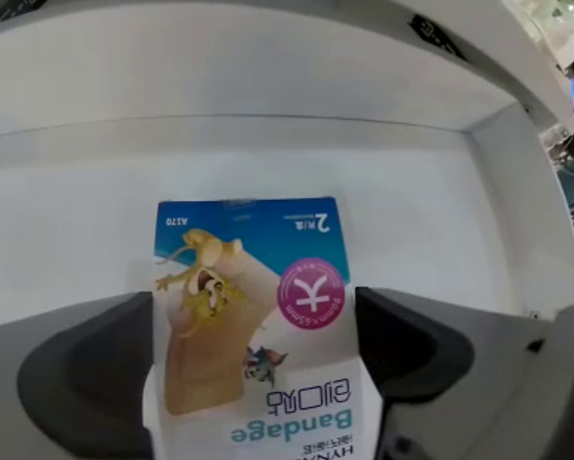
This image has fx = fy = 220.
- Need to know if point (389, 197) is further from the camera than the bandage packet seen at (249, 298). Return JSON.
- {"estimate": true}
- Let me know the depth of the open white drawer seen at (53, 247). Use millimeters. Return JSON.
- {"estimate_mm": 104}
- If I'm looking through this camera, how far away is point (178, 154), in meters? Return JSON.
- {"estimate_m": 0.140}
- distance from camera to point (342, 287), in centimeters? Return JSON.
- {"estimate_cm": 9.7}
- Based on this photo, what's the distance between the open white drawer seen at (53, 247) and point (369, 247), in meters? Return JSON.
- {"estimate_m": 0.221}
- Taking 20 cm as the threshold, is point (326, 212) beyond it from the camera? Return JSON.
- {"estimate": false}
